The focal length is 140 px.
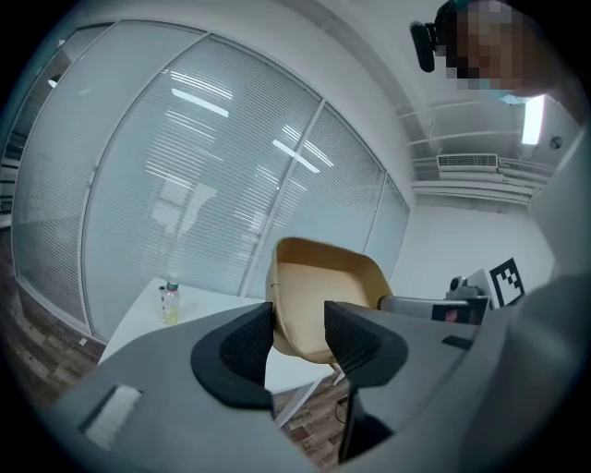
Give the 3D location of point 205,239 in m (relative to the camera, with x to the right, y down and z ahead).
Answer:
(-0.507, 0.023, 0.696)

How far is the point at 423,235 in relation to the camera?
1831 mm

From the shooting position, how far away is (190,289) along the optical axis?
63.6 cm

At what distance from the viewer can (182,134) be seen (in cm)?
52.2

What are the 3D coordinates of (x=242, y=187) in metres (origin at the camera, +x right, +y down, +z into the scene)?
(-0.313, -0.276, 0.753)

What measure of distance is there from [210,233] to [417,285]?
2613mm

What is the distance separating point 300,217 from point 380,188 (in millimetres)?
1143

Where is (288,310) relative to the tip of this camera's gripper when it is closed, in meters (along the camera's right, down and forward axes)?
(-0.015, 0.017, 0.011)

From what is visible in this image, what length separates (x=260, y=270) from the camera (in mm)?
889

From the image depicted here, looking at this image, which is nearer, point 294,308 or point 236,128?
point 294,308

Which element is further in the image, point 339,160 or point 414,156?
point 414,156

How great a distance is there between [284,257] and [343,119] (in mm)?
1462

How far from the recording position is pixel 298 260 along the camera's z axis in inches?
5.79

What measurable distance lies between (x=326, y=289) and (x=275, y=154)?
2.936 feet

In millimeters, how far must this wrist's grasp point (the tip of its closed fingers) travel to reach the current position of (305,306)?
25

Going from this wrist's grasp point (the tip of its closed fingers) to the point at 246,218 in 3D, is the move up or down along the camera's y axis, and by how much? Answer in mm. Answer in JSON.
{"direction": "up", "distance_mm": 156}

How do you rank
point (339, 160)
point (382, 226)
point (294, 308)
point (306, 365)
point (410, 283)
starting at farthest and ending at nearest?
point (410, 283) > point (382, 226) > point (339, 160) > point (306, 365) > point (294, 308)

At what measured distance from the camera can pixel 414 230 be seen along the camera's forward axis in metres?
1.947

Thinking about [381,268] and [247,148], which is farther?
[381,268]

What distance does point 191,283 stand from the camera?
0.680 metres

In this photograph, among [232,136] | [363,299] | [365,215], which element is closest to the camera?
[363,299]

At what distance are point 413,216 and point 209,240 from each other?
2.885 meters

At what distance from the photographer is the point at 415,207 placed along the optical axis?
80.68 inches

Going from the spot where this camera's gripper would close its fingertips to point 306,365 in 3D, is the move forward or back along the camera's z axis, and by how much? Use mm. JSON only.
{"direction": "forward", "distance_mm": 431}

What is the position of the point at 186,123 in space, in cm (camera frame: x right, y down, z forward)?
(-59.8, -61.5, 51.6)

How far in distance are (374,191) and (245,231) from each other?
1.378 metres

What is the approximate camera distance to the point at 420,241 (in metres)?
1.828
